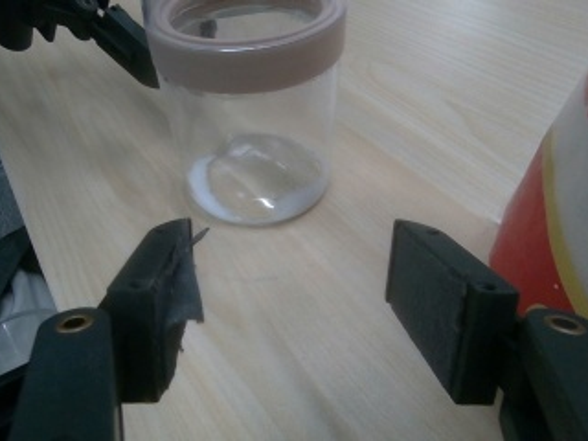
Input: In terms of distance to the camera, which is greater: the spot at pixel column 68, row 56 or the spot at pixel column 100, row 146?
Output: The spot at pixel column 68, row 56
Input: In this picture, how far from the camera is the spot at pixel column 197, row 412? Roughly is fine. Write numbers in words.
Output: One hundred forty millimetres
Input: Find the depth of the spot at pixel column 491, row 316. Roughly is fine. Write numbers in words.
Output: Seventy-three millimetres
Input: Work out how far the spot at pixel column 517, row 78 is from the camera's viewpoint. Roughly is fine. Write numbers in words.
Output: Two hundred eighty-nine millimetres
Input: How far from the spot at pixel column 100, row 146 is the spot at pixel column 412, row 421? Roughly is fine. Write numbers in words.
Output: Two hundred twenty-four millimetres
